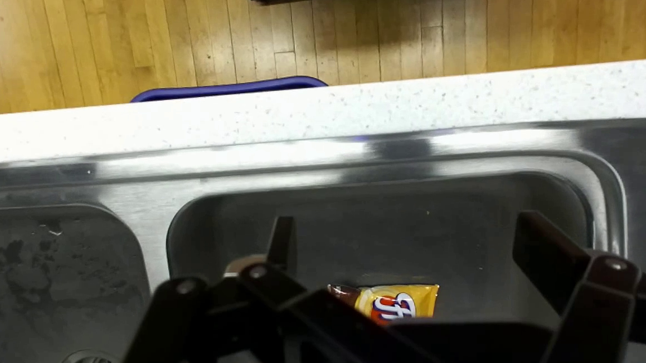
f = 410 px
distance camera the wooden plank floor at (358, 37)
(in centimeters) 112.8
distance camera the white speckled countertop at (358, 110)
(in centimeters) 31.8
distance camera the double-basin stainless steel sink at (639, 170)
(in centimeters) 30.6
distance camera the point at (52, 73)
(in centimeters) 121.3
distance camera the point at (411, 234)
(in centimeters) 46.8
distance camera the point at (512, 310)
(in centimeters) 47.5
